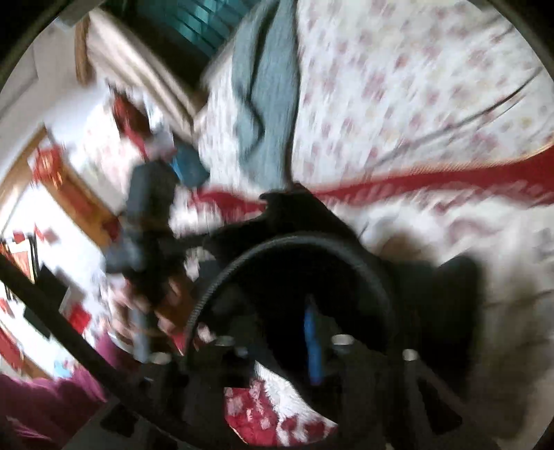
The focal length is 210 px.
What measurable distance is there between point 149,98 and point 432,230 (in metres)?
1.45

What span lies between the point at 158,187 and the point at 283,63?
1.625 ft

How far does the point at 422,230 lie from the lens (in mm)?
216

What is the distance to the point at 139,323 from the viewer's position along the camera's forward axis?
0.575 ft

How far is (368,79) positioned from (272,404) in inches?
22.48

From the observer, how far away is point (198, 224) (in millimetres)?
739

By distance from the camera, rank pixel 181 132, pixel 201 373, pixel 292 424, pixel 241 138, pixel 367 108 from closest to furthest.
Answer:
1. pixel 201 373
2. pixel 292 424
3. pixel 367 108
4. pixel 241 138
5. pixel 181 132

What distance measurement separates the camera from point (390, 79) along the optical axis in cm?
28.6

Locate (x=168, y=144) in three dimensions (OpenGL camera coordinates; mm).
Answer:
(-627, 574, -994)

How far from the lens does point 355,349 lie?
2.79 inches

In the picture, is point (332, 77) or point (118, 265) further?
point (332, 77)

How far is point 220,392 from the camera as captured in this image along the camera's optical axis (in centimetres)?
6.1

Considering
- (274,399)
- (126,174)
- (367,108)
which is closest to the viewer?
(274,399)

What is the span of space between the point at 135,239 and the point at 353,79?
49.7 centimetres

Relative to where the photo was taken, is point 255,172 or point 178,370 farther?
point 255,172

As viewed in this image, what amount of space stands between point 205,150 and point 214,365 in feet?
3.51

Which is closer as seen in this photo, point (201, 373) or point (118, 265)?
point (201, 373)

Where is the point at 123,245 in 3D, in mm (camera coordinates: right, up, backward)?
(-139, 0, -155)

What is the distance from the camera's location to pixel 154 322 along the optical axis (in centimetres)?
17.9

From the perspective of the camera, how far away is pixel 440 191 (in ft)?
0.79

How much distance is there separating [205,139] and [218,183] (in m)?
0.24

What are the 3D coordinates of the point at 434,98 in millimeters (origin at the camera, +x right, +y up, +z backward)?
(279, 264, -235)

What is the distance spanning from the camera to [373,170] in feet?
1.33
